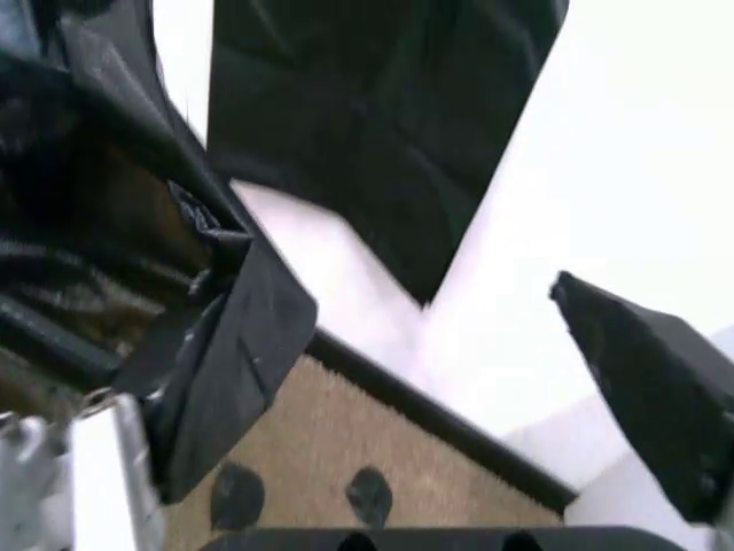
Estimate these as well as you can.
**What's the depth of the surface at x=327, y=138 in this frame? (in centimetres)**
39.5 cm.

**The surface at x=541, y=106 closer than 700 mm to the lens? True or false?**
True.

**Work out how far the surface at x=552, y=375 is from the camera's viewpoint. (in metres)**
0.470 m.

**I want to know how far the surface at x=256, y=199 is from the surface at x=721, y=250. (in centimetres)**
48.8 cm.

